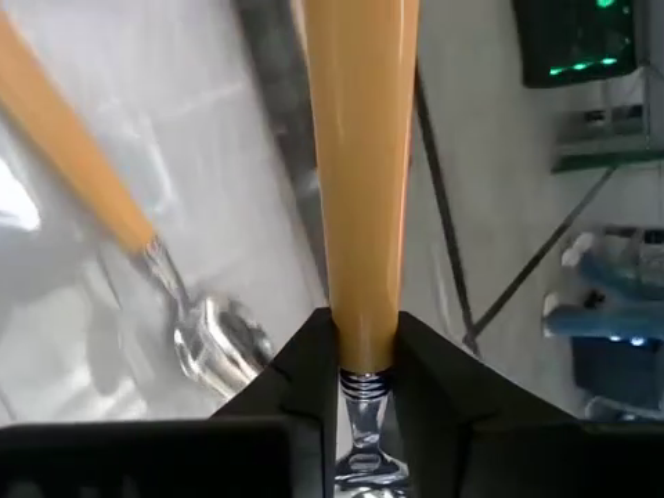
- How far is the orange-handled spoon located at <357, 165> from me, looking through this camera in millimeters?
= 73
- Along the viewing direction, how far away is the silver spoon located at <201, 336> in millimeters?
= 235
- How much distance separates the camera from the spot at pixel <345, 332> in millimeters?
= 92
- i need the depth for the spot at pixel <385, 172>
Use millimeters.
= 74
